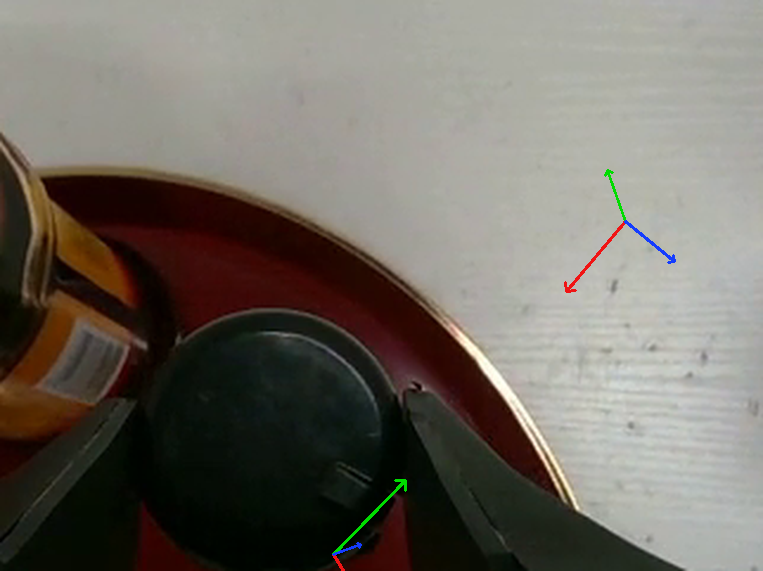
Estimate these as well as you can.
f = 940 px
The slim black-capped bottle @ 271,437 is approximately 4.0 centimeters in width.
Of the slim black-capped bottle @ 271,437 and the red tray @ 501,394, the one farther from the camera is the red tray.
